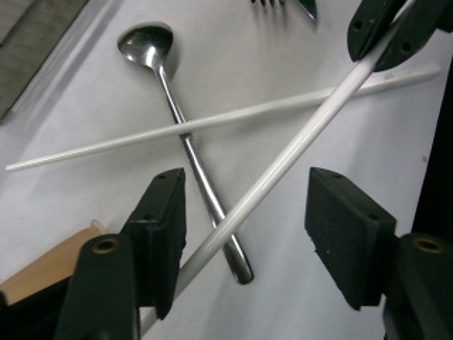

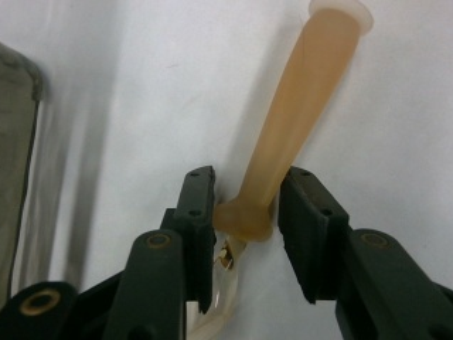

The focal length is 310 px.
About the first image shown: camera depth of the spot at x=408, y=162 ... 6.4 inches.
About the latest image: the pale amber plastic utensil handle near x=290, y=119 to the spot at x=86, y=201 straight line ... 3.1 inches.
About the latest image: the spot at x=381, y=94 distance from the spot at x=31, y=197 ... 5.1 inches.
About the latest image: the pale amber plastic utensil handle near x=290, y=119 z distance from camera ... 4.2 inches.
